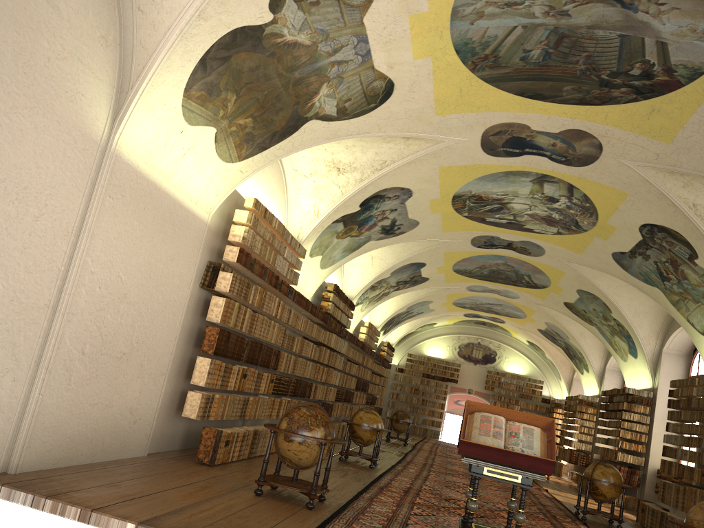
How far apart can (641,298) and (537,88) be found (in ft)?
38.7

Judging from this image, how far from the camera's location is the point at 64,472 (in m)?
7.63

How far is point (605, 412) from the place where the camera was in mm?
22649

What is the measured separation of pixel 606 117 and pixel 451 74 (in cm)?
300

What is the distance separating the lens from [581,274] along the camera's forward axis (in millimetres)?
20196

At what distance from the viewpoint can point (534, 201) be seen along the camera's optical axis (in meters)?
15.9

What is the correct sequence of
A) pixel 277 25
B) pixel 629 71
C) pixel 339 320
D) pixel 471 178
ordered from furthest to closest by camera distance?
pixel 339 320, pixel 471 178, pixel 629 71, pixel 277 25

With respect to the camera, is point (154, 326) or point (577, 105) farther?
point (577, 105)

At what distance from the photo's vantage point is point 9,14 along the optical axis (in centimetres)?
592

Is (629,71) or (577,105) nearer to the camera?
(629,71)

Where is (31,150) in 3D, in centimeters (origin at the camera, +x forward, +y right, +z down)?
(651, -343, -134)

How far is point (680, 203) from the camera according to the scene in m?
12.5

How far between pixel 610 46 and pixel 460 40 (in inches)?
86.8

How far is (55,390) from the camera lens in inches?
294

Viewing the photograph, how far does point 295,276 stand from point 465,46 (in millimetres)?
6855

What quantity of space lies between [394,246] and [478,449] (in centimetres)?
1339

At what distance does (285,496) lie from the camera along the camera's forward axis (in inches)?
364

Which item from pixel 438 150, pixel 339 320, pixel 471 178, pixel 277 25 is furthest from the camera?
pixel 339 320

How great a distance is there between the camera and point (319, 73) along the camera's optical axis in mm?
9619

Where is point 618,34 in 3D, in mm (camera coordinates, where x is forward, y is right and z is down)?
(8752, 3825, -3477)

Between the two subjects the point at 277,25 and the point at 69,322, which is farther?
the point at 277,25

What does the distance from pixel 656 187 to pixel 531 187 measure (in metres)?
3.14

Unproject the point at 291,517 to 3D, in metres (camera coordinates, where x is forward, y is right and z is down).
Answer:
(7.91, -0.78, 3.13)
